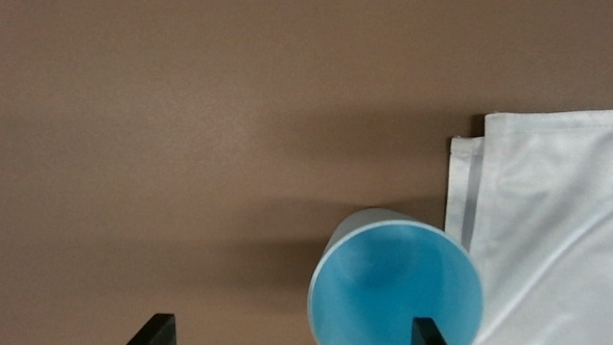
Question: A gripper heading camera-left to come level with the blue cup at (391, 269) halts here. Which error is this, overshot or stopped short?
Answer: Overshot

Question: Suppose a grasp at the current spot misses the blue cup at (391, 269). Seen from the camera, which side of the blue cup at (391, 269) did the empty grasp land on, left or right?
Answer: Left

